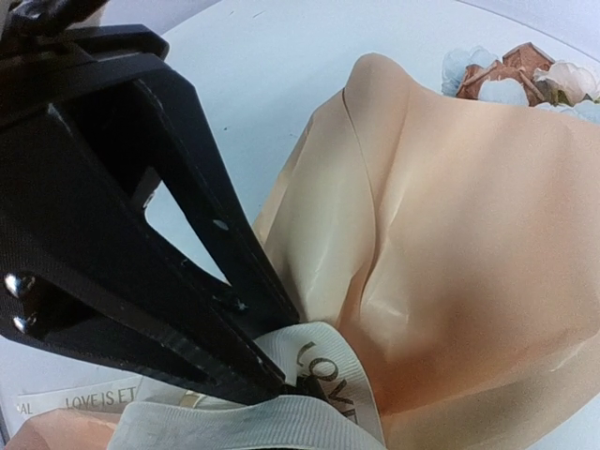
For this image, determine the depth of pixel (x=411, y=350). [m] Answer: 0.099 m
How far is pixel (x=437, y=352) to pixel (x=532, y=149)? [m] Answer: 0.073 m
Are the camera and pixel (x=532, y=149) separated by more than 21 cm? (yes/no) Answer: No
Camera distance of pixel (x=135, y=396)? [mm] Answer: 163 mm
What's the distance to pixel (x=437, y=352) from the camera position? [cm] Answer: 9.1 cm
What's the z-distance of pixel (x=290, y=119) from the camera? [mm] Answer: 256 mm
